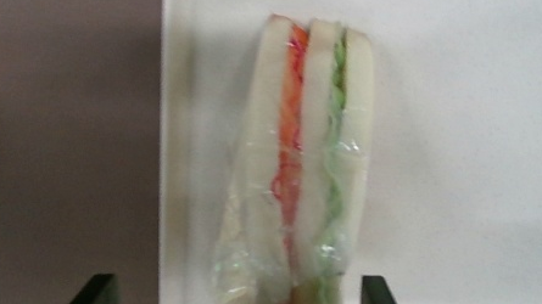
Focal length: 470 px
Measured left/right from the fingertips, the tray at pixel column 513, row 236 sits 12.9 cm to the right.
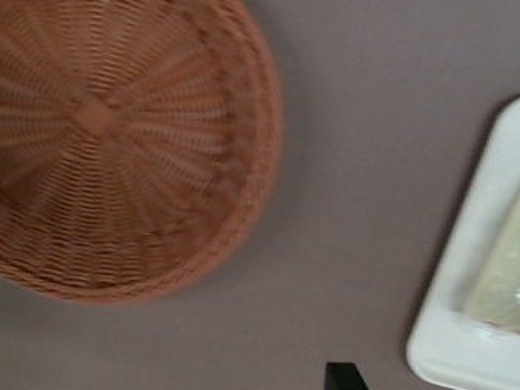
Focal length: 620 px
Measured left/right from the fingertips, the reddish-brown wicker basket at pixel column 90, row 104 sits 6.9 cm to the left.
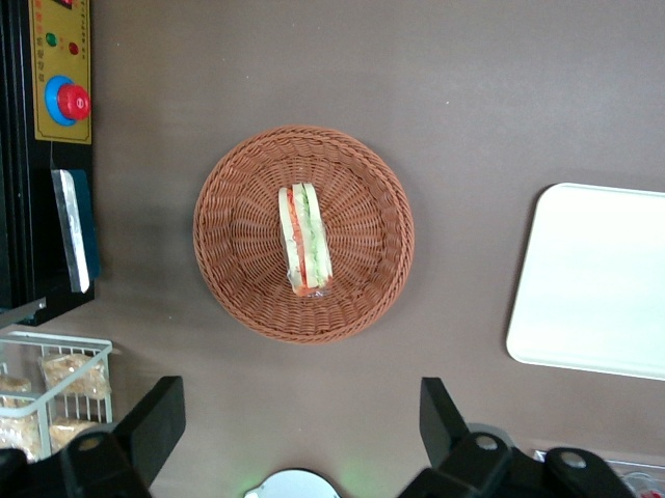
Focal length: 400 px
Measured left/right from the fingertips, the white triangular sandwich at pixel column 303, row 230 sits 2.5 cm to the left.
